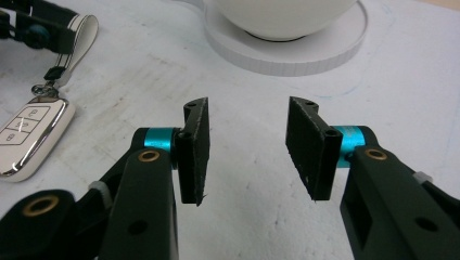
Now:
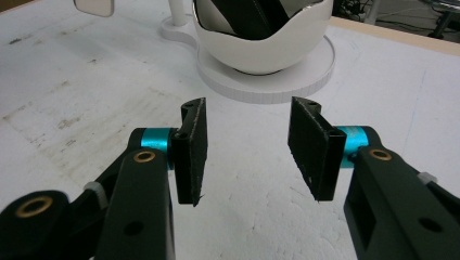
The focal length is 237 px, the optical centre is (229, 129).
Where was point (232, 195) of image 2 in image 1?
[250, 183]
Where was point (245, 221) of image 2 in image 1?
[267, 215]
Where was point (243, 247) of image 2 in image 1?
[265, 246]
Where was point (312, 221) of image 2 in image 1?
hidden
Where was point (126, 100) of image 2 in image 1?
[123, 68]
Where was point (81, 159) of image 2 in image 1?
[73, 138]
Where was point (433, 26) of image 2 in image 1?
out of view
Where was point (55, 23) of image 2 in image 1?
out of view
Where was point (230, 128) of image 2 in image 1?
[245, 104]
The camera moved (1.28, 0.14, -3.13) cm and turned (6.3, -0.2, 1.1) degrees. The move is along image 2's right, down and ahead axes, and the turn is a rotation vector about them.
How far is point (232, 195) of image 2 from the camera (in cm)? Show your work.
In image 1: (250, 183)
Lens distortion: small
Corrected for the turn = (250, 183) rotated by (-6.3, 0.2, -1.1) degrees = (253, 211)
Disparity in x = 253 - 232 = 21 px
Pixels from centre = 253 - 229 = 24 px
Depth = (focal length * move right - pixels from centre * move ahead) / disparity = (237 * 1.28 - 24 * (-3.13)) / 21 = (303.36 - (-75.12)) / 21 = 378.48 / 21 = 18.0 cm
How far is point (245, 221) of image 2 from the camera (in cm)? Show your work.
In image 1: (267, 215)
Lens distortion: small
Corrected for the turn = (267, 215) rotated by (-6.3, 0.2, -1.1) degrees = (272, 245)
Disparity in x = 272 - 245 = 27 px
Pixels from centre = 272 - 229 = 43 px
Depth = (focal length * move right - pixels from centre * move ahead) / disparity = (237 * 1.28 - 43 * (-3.13)) / 27 = (303.36 - (-134.59)) / 27 = 437.95 / 27 = 16.2 cm
